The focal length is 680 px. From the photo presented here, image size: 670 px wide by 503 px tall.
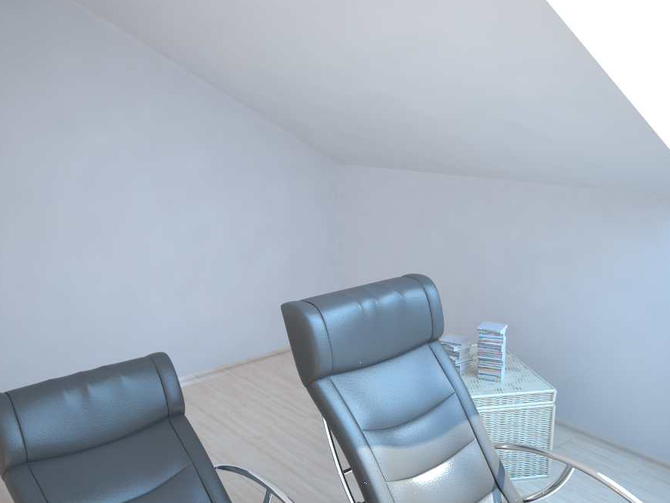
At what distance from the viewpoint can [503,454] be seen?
143 inches

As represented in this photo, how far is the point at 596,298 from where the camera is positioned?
4.00 meters

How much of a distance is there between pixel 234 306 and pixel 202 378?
22.8 inches

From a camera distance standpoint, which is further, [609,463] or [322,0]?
[609,463]

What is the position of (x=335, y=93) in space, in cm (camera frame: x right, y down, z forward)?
(0, -92, 395)

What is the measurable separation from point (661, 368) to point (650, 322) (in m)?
0.25

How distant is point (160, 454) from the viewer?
2.64m

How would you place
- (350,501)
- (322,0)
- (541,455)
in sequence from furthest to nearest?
(322,0)
(541,455)
(350,501)

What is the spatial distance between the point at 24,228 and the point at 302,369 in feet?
7.83

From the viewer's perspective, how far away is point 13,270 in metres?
4.06

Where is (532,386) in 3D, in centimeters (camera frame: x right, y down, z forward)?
(106, 72, 364)

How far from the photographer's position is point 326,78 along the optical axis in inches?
148

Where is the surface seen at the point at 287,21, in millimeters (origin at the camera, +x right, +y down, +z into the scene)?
(-225, -1089, 3213)

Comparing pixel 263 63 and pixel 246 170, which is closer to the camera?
pixel 263 63

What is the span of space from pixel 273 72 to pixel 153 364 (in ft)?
6.42

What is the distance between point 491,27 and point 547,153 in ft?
4.04

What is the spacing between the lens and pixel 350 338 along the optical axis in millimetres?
2630

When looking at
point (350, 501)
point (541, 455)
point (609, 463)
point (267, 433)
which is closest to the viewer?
point (350, 501)

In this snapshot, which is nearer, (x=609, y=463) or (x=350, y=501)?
(x=350, y=501)

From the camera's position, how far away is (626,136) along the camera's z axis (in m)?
3.08

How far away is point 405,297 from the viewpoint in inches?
112

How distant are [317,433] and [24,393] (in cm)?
207

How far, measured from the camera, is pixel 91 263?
4.37m
